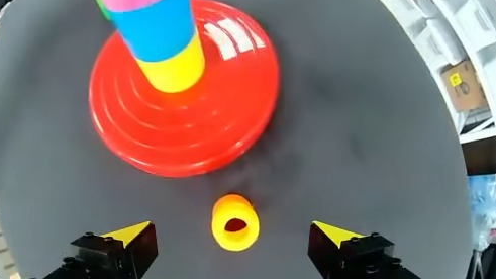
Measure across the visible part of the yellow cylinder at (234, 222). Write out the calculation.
Actual span ≈ 2.7 cm
Opposite edges: (212, 222), (259, 222)
Span in pixels = 259 − 212 = 47 px
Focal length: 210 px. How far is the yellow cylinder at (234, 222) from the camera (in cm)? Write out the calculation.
Depth = focal length × actual span ÷ span in pixels = 210 × 2.7 ÷ 47 = 12.1 cm
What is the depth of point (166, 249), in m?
0.16
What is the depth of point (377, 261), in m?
0.06
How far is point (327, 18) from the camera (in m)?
0.20
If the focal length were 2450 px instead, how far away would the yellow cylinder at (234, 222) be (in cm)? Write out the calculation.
Depth = focal length × actual span ÷ span in pixels = 2450 × 2.7 ÷ 47 = 140.7 cm
